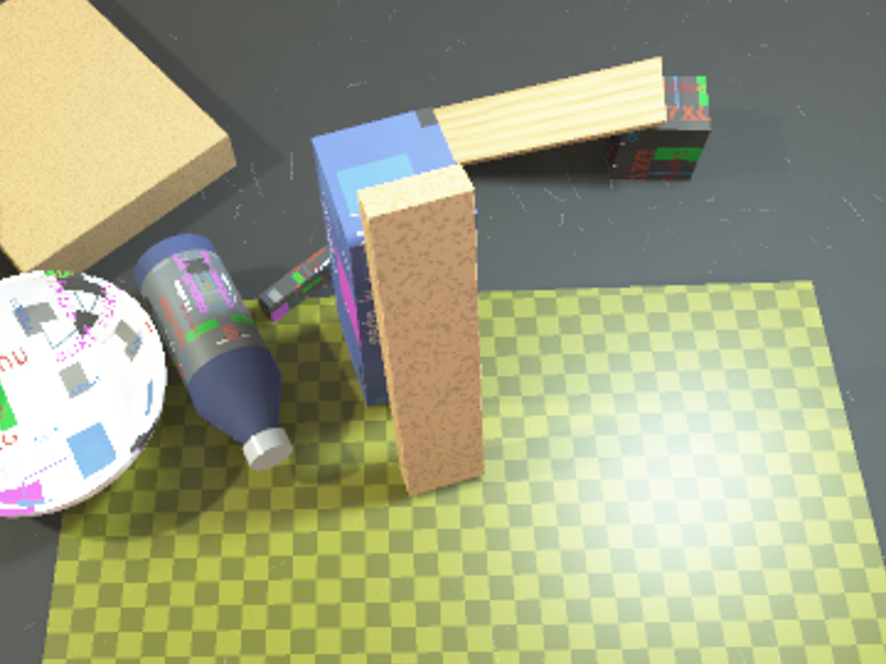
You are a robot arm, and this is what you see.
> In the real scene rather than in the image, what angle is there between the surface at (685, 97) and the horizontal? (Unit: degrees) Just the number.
0
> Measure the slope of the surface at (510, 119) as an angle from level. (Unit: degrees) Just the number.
20
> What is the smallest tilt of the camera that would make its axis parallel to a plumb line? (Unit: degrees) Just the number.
29
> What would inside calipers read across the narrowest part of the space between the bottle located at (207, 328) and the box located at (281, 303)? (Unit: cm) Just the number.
1.3
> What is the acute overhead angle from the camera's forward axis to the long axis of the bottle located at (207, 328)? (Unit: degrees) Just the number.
32
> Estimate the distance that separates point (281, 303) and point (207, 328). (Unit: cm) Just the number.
7.5
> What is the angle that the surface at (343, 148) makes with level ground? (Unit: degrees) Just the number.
0
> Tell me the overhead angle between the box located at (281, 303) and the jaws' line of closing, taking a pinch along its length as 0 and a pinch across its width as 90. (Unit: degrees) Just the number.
40
